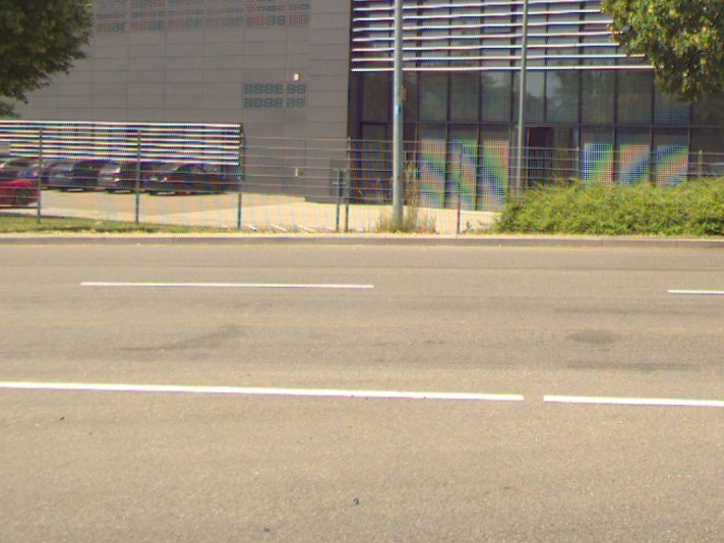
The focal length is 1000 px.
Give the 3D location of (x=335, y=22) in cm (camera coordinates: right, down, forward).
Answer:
(-110, -993, 4106)

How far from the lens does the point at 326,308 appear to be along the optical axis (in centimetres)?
879

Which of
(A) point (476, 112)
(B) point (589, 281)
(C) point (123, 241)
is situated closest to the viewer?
(B) point (589, 281)

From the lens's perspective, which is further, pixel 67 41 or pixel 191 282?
pixel 67 41

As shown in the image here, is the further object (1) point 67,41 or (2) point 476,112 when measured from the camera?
(2) point 476,112

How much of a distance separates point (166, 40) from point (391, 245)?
133ft

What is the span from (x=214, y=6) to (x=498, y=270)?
41350 mm

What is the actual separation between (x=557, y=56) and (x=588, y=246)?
83.6 feet

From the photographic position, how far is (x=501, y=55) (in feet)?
124

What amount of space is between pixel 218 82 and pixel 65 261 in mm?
38601

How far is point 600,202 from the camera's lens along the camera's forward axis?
19067 millimetres

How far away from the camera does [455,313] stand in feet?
27.2

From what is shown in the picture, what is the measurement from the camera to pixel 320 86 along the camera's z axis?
137 feet

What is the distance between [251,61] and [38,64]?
1145 inches

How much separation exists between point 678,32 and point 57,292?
9334 mm

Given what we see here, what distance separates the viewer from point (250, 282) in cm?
1001

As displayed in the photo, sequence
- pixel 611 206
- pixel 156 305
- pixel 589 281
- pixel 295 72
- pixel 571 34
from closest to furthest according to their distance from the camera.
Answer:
pixel 156 305, pixel 589 281, pixel 611 206, pixel 571 34, pixel 295 72

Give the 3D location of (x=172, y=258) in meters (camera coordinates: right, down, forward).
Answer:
(-2.13, -0.16, 11.63)

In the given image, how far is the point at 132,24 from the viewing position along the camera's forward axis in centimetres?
5160

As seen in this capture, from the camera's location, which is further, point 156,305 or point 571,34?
point 571,34

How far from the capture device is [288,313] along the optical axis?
329 inches

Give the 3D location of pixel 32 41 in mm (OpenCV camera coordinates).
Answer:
(-5750, -3898, 17813)

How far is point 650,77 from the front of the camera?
14.6 m
